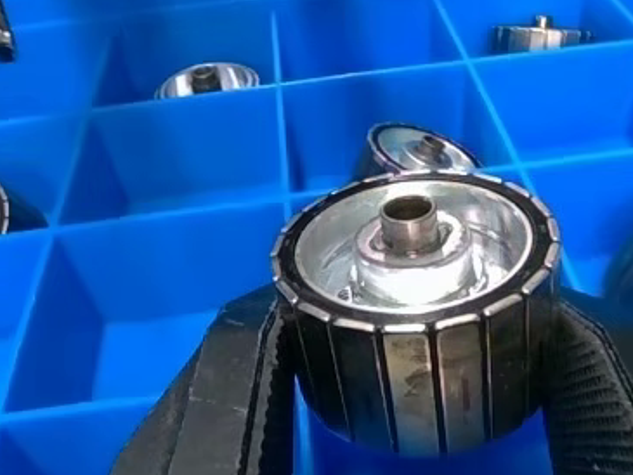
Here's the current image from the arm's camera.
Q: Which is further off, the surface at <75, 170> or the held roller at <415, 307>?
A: The surface at <75, 170>.
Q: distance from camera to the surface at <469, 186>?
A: ~9.5 cm.
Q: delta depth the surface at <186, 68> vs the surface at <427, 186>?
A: ~13.6 cm.
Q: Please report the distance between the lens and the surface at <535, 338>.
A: ~8.1 cm.
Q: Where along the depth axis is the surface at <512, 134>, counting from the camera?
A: ~20.3 cm.
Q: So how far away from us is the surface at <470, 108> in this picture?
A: ~19.0 cm.
